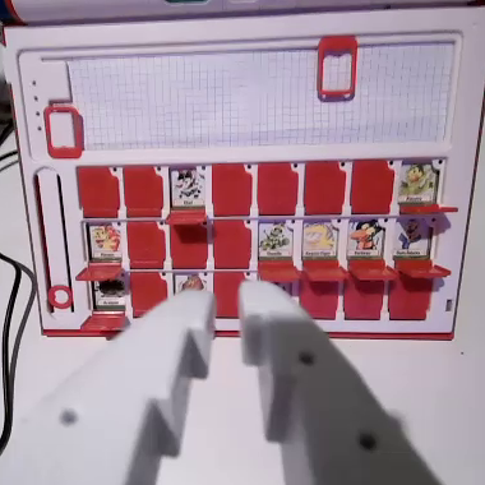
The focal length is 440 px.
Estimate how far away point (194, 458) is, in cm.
30.0
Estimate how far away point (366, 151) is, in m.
0.296
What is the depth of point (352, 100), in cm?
28.8
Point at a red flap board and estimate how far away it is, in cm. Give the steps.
Location: (142, 183)
Edge pixels: (143, 166), (143, 216)
Size in the image = 216 - 166 = 50 px
Actual size ~ 3.5 cm
Distance = focal length * actual size / size in the image = 440 * 3.5 / 50 = 30.8 cm
